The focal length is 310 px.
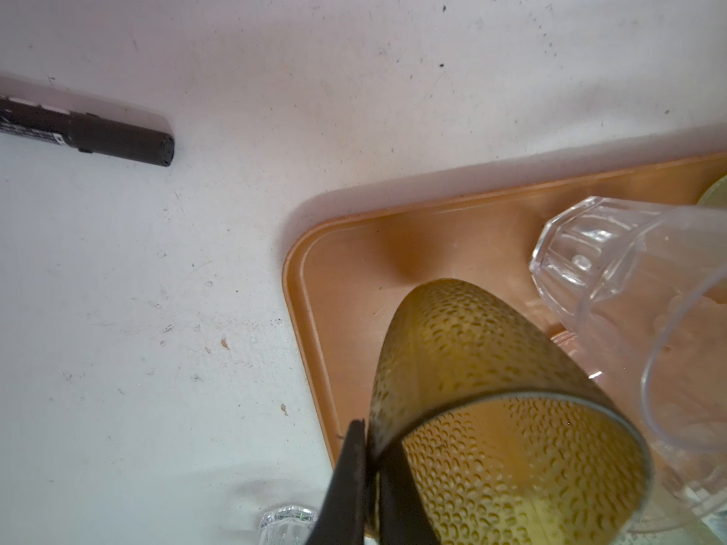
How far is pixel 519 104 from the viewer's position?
14.8 centimetres

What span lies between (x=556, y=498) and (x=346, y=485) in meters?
0.071

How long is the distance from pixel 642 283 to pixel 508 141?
3.39 inches

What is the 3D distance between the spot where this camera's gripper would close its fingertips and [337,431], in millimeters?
149

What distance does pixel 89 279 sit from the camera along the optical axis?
0.587 ft

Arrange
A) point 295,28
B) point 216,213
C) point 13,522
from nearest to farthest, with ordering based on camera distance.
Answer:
point 295,28
point 216,213
point 13,522

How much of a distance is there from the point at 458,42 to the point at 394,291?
0.121m

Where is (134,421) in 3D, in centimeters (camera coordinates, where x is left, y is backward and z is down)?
(16.4, -22.4, 10.0)

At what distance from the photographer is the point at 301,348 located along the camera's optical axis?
0.185 m

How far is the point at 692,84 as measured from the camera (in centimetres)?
14.6

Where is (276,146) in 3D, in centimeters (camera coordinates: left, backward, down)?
(4.4, -15.3, -5.9)

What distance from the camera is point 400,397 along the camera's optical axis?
3.07 inches

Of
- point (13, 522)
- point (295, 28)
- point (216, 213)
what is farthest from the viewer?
point (13, 522)

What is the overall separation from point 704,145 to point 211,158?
0.846ft

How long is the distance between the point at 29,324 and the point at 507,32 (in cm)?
30.4

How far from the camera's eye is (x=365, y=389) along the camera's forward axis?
213mm

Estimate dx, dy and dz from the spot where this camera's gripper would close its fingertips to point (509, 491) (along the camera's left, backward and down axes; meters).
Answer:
(-0.048, -0.007, 0.019)

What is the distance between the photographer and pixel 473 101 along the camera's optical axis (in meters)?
0.147

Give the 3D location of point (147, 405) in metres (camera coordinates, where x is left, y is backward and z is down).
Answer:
(0.151, -0.218, 0.087)

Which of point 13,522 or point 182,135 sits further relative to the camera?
point 13,522

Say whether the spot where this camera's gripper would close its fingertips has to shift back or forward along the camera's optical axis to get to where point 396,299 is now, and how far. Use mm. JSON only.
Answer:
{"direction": "forward", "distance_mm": 92}

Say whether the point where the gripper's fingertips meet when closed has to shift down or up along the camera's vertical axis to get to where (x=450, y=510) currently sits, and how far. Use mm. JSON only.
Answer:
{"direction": "down", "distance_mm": 24}

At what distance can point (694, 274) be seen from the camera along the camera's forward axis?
9.0cm

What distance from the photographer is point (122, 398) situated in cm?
21.5

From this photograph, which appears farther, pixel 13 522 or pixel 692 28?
pixel 13 522

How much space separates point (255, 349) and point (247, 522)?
180mm
